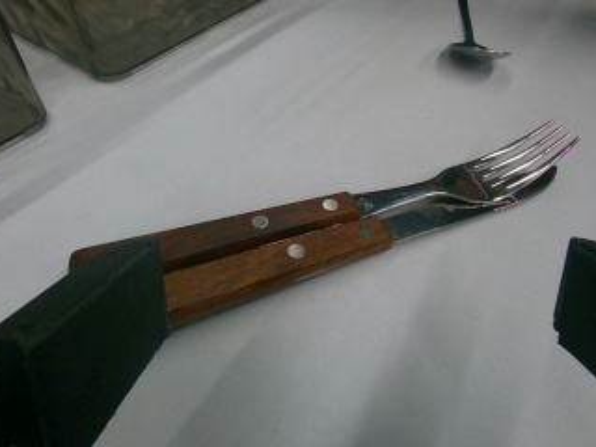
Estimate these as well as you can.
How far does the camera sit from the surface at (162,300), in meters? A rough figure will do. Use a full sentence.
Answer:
The camera sees the surface at (162,300) at a depth of 0.08 meters.
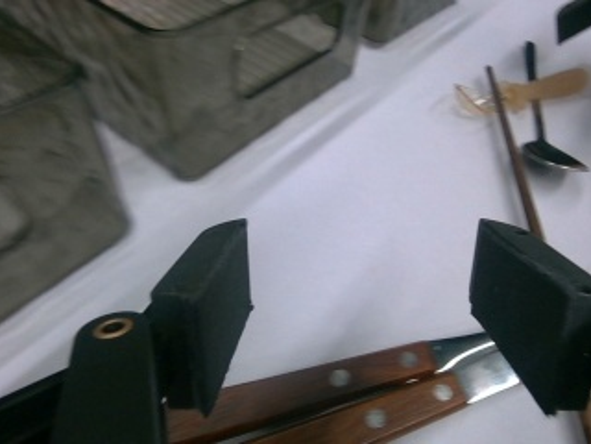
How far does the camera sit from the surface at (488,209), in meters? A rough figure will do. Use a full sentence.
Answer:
The camera sees the surface at (488,209) at a depth of 0.21 meters.
